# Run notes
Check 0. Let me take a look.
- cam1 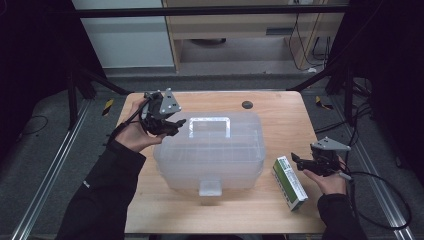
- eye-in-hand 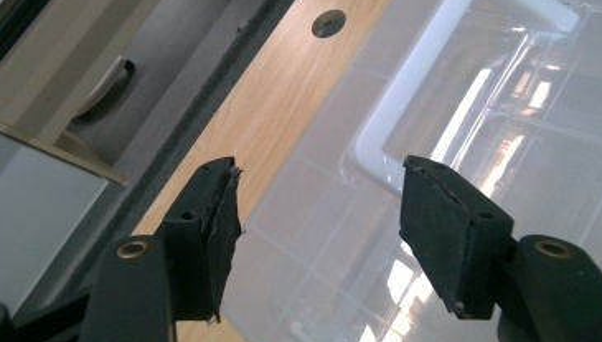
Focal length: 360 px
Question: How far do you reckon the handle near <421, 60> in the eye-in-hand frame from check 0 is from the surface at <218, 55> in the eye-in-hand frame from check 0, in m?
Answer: 1.51

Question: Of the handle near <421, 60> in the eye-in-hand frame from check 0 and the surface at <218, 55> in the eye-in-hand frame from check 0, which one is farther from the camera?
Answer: surface at <218, 55> in the eye-in-hand frame from check 0

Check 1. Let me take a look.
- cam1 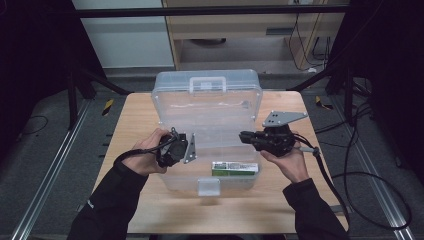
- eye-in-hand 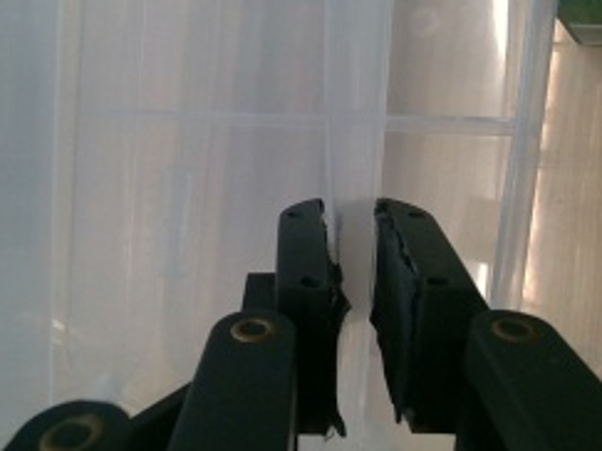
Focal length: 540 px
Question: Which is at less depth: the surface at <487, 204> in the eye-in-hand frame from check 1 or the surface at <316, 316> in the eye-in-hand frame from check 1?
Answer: surface at <316, 316> in the eye-in-hand frame from check 1

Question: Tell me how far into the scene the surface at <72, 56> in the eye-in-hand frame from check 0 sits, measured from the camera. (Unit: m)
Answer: 1.17

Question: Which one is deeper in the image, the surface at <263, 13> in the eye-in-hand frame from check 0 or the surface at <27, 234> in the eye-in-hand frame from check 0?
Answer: surface at <263, 13> in the eye-in-hand frame from check 0

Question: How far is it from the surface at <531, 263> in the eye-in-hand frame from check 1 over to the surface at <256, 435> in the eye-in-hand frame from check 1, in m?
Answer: 0.22

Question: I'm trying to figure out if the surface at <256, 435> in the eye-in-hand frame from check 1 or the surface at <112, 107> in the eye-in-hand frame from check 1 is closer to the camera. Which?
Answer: surface at <256, 435> in the eye-in-hand frame from check 1

